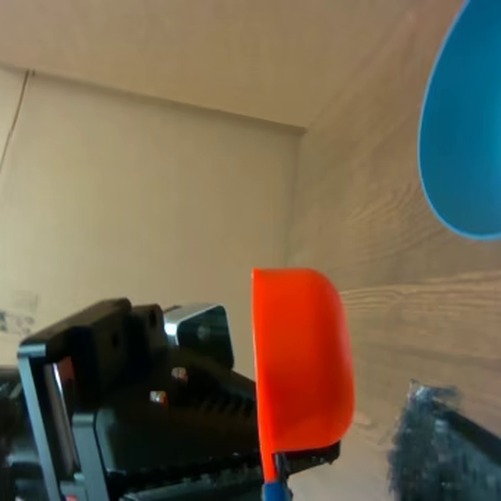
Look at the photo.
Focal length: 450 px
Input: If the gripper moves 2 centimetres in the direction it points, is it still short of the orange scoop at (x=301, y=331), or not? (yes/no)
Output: yes
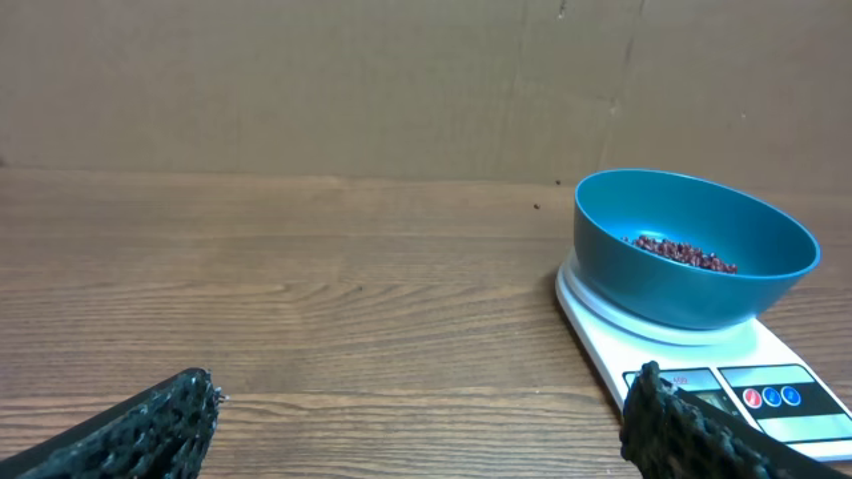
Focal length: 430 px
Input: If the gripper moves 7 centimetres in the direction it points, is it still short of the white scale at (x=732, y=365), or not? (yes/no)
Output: yes
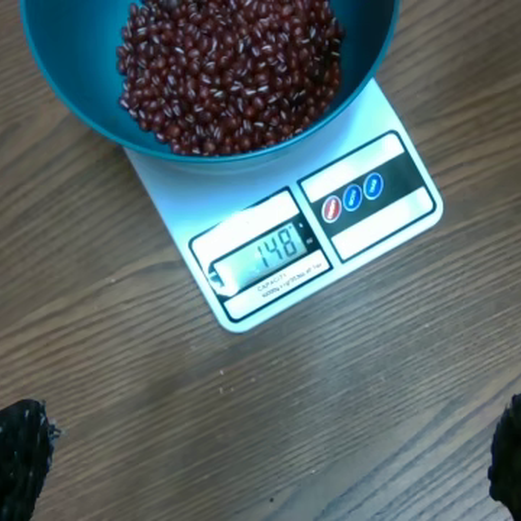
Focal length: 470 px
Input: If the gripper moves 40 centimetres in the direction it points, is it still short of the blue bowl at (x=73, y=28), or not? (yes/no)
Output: no
